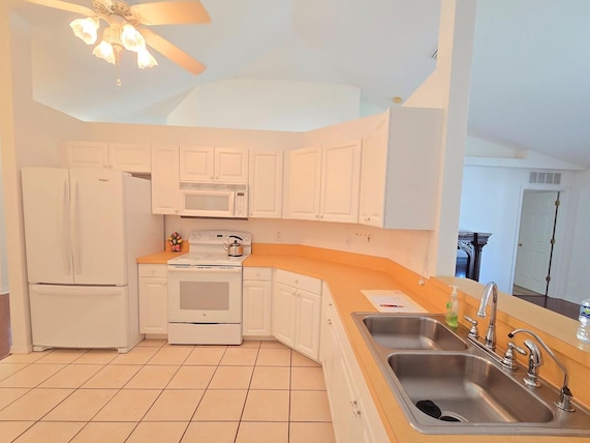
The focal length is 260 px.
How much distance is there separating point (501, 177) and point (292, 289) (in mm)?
4661

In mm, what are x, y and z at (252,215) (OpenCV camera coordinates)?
(-497, -60, 3142)

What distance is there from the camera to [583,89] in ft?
9.43

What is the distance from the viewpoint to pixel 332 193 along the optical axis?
2.64 metres

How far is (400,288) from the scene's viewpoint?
2.13m

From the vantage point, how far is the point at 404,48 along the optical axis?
9.82 feet

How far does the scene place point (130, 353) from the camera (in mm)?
2672

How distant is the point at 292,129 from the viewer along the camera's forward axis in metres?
4.57

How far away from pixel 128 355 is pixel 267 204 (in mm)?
2107

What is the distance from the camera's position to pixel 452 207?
182cm

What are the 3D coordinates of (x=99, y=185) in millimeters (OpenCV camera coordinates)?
(-1876, -336, 2589)

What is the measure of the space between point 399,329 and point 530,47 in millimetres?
3045

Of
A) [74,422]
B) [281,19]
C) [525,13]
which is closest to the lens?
[74,422]

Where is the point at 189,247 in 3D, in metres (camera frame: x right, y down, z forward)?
(-1.34, 0.35, 3.38)

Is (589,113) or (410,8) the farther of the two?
(589,113)

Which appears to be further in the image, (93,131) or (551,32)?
(93,131)

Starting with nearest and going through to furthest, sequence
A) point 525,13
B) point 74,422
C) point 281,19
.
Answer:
point 74,422, point 525,13, point 281,19

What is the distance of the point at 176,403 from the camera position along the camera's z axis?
1.98 meters

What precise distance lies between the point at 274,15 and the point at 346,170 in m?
2.01

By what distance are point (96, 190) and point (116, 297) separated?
106cm

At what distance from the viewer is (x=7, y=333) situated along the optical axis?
2.95m

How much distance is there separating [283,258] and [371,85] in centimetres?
307

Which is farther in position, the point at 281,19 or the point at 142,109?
the point at 142,109
